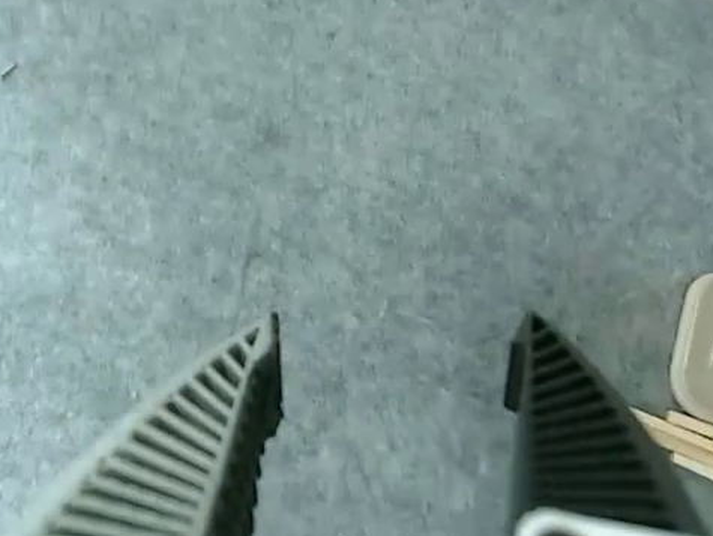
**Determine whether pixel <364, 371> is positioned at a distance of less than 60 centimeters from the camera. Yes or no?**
Yes

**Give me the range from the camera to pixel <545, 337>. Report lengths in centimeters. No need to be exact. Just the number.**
12

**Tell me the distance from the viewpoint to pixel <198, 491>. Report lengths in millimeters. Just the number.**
89

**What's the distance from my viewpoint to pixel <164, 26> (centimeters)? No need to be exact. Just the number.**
29

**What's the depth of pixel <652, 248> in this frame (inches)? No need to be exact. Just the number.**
12

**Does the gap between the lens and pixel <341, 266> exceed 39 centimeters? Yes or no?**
No

